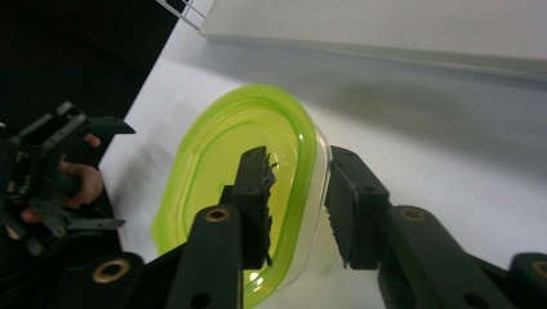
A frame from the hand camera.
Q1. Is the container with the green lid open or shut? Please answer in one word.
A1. Shut

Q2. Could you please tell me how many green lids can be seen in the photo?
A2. There is one green lid.

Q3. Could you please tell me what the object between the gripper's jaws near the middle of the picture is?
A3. It is a plastic container with a green lid.

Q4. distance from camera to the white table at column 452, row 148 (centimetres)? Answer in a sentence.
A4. The range from the camera to the white table at column 452, row 148 is 12.7 cm.

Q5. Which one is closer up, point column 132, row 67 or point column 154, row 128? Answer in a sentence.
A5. Out of point column 132, row 67 and point column 154, row 128, closest to the camera is point column 154, row 128.

